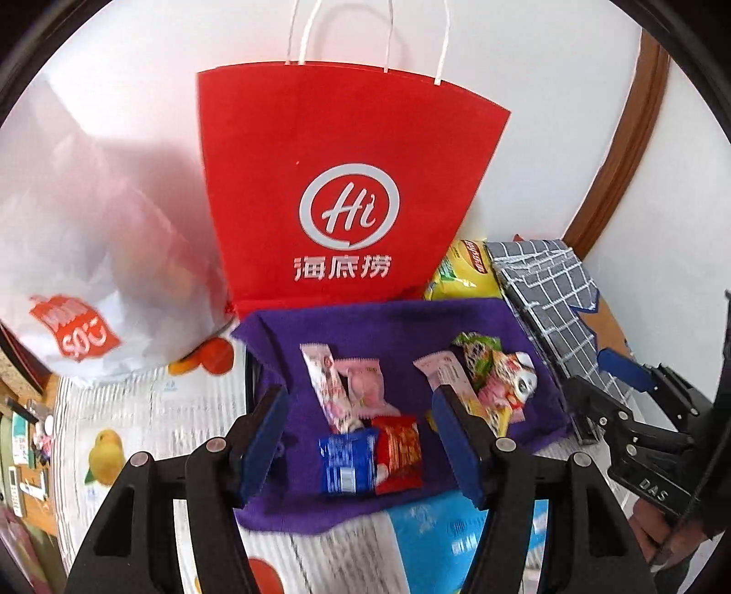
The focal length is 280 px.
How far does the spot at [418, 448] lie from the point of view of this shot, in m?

0.232 meters.

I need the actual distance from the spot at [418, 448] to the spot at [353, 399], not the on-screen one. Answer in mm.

76 millimeters.

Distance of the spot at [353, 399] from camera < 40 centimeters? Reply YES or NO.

YES.

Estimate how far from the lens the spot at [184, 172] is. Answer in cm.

23.0 centimeters.

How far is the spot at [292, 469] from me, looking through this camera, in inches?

8.7 inches.

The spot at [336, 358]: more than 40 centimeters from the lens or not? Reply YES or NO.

NO.

